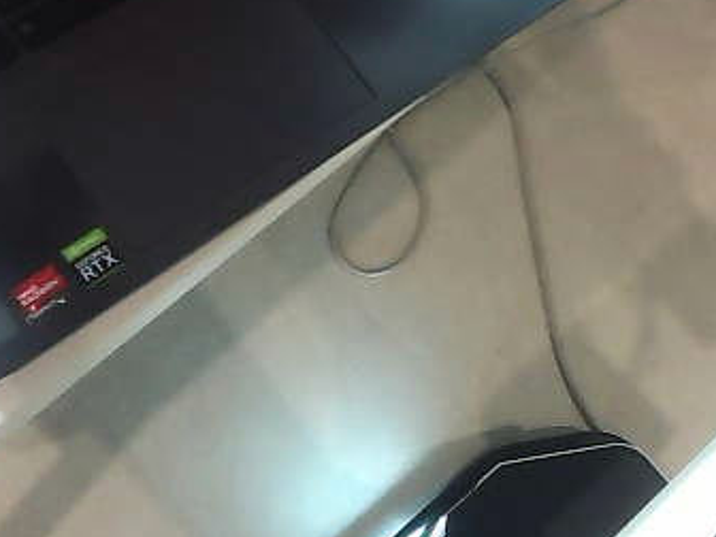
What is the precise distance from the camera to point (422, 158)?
125.6 cm

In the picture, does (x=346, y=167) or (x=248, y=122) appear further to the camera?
(x=346, y=167)

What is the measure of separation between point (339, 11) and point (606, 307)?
89.3 cm

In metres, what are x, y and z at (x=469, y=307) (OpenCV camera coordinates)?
(0.141, 0.049, 1.212)

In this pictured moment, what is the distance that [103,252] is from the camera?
1.252 ft

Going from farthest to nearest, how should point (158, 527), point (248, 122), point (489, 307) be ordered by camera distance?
point (489, 307)
point (158, 527)
point (248, 122)

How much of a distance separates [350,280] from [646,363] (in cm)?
39.0

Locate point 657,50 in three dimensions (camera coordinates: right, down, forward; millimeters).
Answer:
(424, -309, 1338)

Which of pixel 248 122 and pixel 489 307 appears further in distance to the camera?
pixel 489 307

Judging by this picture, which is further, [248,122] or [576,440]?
[576,440]

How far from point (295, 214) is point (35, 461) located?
1.347 feet

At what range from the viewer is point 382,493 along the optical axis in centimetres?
114.3

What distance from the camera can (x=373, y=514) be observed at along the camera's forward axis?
113.6cm

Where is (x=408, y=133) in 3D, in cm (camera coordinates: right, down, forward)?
(6.6, -17.8, 126.2)

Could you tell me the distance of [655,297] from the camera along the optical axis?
124.3cm

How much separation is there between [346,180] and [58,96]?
0.849 metres

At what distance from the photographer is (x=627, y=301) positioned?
4.062ft

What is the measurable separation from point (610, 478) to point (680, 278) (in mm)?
319

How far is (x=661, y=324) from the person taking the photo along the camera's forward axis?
4.051ft

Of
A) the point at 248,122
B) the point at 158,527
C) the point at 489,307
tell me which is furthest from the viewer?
the point at 489,307

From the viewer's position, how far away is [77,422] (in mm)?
1128

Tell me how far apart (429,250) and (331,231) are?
0.127 metres

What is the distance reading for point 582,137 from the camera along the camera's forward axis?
1.290 m
